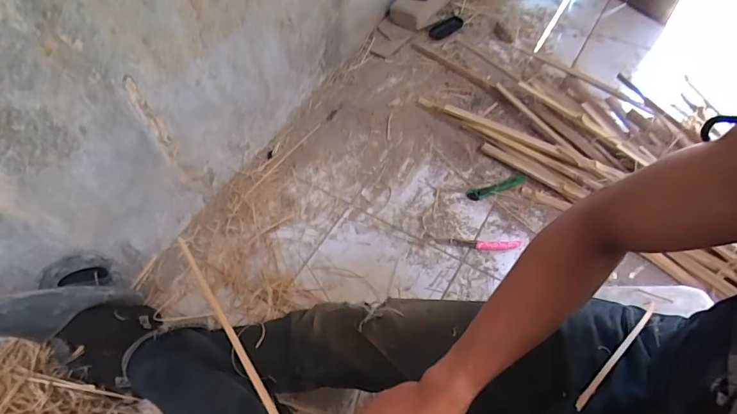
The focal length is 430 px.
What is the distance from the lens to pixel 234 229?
1.011 metres

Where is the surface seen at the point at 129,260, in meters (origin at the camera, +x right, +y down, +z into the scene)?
(-0.520, 0.116, 0.925)

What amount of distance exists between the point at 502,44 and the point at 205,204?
96.3 cm

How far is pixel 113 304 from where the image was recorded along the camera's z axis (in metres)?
0.744

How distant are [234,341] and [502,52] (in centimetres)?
111.1

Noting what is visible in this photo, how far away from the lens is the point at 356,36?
1.292 meters

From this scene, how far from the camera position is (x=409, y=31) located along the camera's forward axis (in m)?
1.324

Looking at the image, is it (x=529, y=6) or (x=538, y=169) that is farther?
(x=529, y=6)

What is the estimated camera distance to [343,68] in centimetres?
128.3

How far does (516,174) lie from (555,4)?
70.6cm

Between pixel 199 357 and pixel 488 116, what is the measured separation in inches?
34.61

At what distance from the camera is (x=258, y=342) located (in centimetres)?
69.4

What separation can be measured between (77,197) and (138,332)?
0.864 feet

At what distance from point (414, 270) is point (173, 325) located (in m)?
0.484

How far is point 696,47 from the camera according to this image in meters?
1.271

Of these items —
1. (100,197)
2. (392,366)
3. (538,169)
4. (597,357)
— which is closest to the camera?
(597,357)

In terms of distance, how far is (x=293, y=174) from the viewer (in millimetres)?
1094

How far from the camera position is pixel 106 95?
2.387 feet

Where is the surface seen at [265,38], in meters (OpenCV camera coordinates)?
(-0.239, -0.392, 0.988)

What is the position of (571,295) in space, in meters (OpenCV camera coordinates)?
(0.209, 0.091, 0.440)

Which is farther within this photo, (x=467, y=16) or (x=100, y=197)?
(x=467, y=16)

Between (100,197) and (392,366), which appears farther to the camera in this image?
(100,197)

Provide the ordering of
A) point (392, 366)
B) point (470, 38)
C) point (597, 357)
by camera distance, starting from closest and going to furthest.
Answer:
1. point (597, 357)
2. point (392, 366)
3. point (470, 38)
